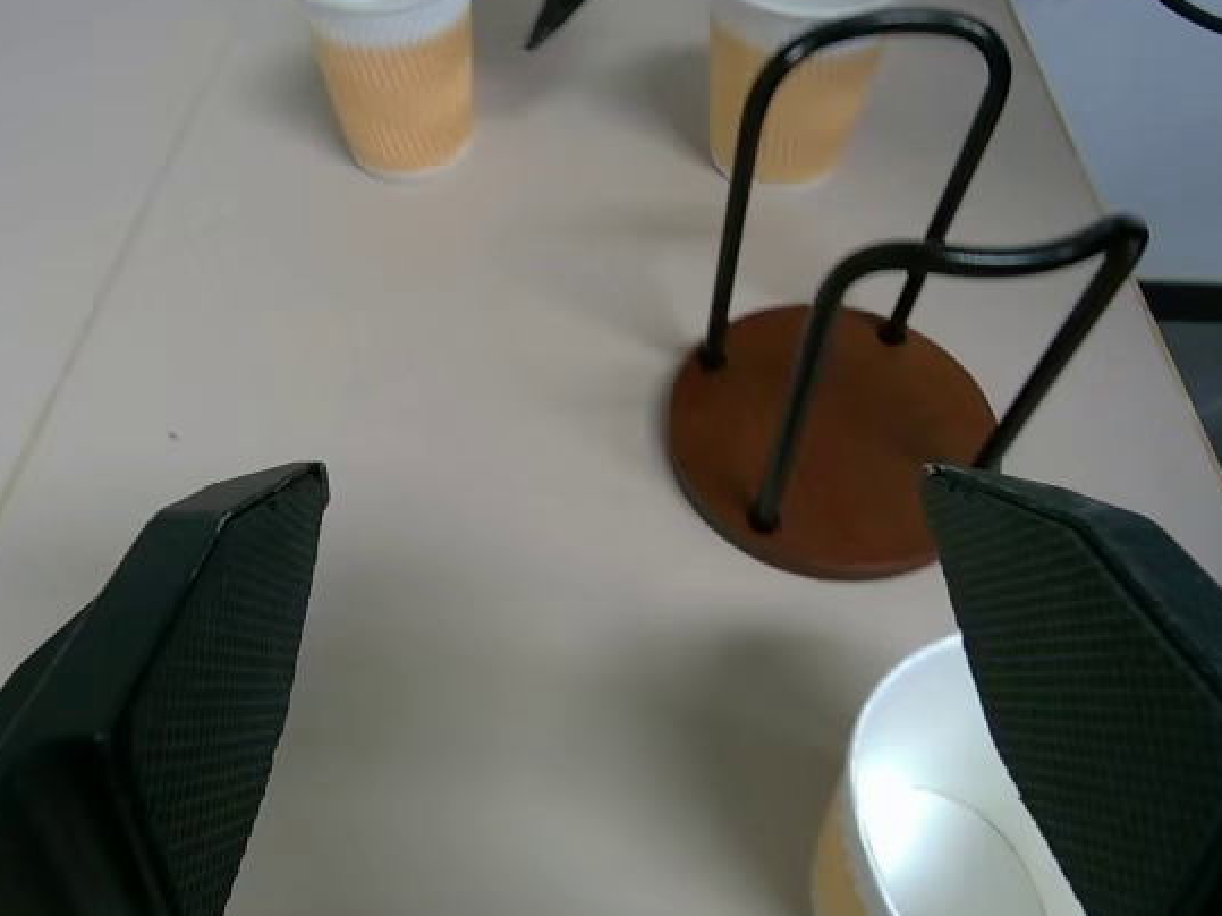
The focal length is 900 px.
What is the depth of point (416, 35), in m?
0.327
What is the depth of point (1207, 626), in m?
0.065
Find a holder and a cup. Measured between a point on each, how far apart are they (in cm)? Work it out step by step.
Holder: pixel (898, 406), depth ~ 29.0 cm
Cup: pixel (388, 23), depth ~ 32.0 cm
Difference in the image plane ~ 22.1 cm
Depth difference = 32.0 - 29.0 = 3.0 cm
Distance = sqrt(difference in the image plane**2 + depth difference**2) = sqrt(22.1**2 + 3.0**2) = 22.3 cm
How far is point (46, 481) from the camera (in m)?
0.307
